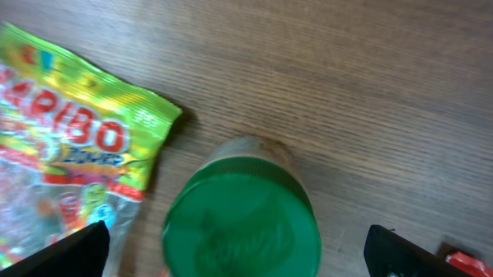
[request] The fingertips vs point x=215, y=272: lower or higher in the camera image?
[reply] higher
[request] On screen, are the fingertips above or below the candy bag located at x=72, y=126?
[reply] below
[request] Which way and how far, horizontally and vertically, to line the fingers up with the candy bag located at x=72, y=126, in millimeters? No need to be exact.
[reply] left: 107 millimeters; up: 7 millimeters
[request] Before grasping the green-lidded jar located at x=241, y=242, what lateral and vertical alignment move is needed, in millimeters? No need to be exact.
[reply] right: 2 millimeters; down: 11 millimeters
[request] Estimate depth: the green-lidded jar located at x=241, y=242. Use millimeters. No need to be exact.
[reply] 106 millimeters
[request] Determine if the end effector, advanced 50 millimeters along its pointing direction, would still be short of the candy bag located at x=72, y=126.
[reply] yes
